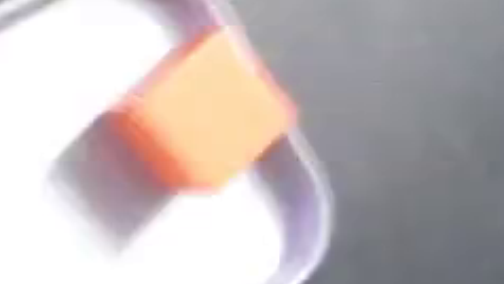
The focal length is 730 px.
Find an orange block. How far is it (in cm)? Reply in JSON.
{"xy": [208, 109], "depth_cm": 14.0}
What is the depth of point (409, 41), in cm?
19.0
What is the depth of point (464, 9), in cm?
20.0
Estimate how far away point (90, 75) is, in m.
0.149
